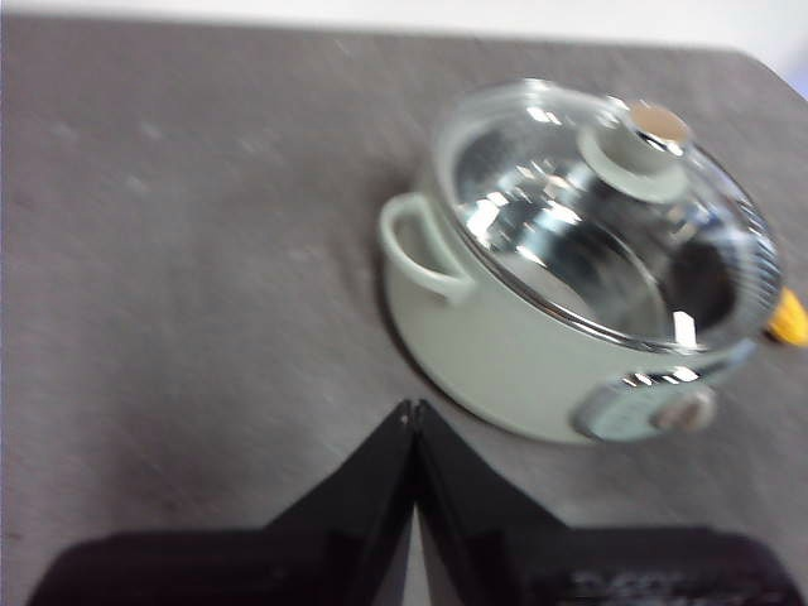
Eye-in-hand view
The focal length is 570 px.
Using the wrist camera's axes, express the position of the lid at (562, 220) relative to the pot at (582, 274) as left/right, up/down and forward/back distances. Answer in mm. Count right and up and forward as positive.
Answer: (-22, +43, -18)
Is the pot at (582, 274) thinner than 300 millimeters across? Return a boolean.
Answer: true
